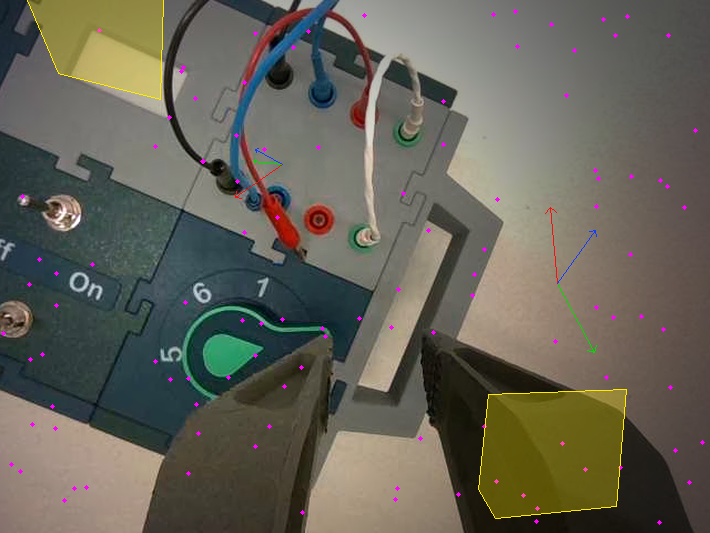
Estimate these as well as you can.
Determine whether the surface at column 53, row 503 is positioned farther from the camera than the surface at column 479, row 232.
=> yes
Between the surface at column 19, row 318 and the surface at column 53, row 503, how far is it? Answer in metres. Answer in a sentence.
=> The surface at column 19, row 318 lies at a distance from the surface at column 53, row 503 of about 0.148 metres.
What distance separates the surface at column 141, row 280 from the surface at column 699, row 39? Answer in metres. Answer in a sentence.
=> The surface at column 141, row 280 and the surface at column 699, row 39 are 0.398 metres apart.
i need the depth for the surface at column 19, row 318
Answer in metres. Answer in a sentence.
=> The surface at column 19, row 318 appears at a camera distance of 0.210 metres.
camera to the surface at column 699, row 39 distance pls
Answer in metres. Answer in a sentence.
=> The range from the camera to the surface at column 699, row 39 is 0.334 metres.
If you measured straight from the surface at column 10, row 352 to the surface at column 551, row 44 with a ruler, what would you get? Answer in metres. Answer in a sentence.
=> The straight-line distance between the surface at column 10, row 352 and the surface at column 551, row 44 is 0.368 metres.
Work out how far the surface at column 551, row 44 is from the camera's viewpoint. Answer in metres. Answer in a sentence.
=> The depth of the surface at column 551, row 44 is 0.325 metres.
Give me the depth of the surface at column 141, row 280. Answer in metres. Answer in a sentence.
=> The estimated depth of the surface at column 141, row 280 from the camera is 0.217 metres.
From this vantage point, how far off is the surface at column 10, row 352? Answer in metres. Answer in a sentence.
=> The distance between the lens and the surface at column 10, row 352 is 0.211 metres.
